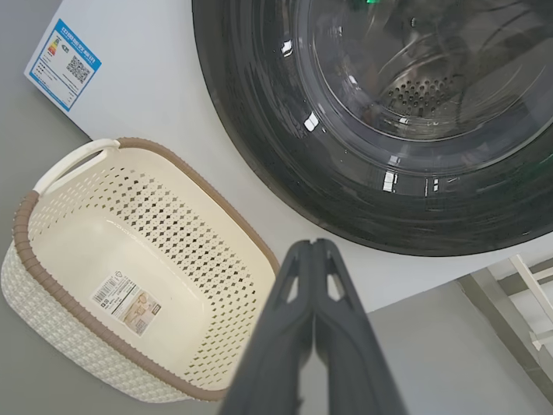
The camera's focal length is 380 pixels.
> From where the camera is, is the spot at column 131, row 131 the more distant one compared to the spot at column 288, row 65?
yes
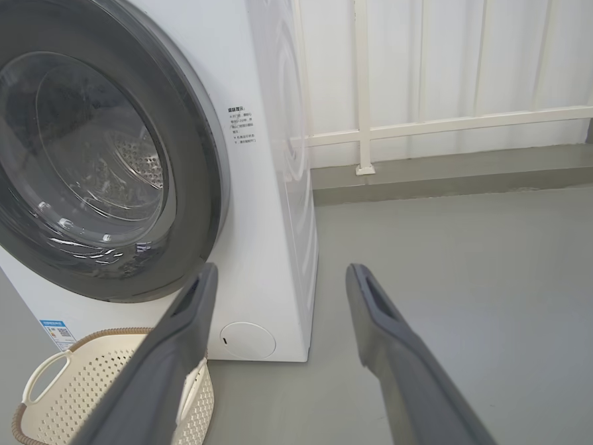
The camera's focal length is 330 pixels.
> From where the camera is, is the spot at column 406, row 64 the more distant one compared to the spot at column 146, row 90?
yes
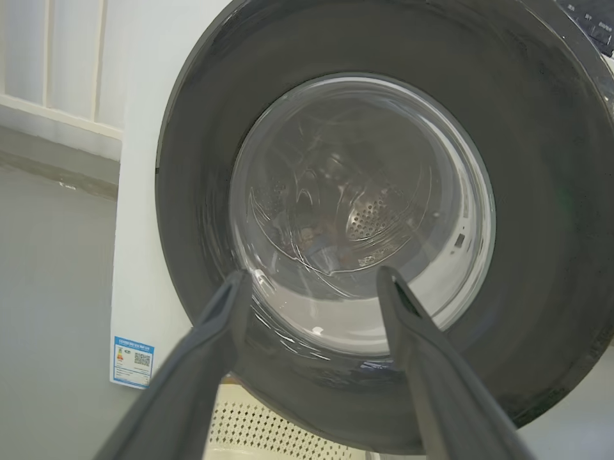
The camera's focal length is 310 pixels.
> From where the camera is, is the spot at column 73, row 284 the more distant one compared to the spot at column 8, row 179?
no
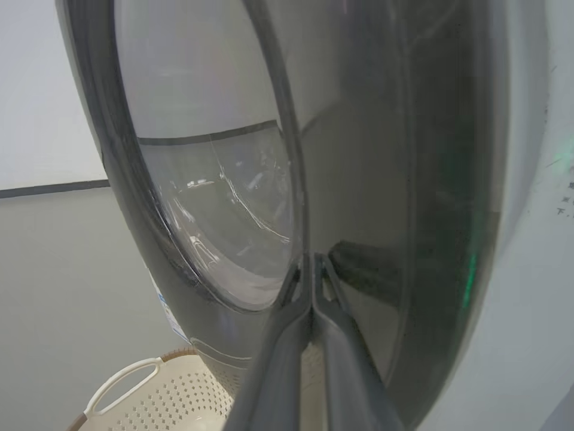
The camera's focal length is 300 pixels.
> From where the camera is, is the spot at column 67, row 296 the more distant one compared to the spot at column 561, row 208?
yes
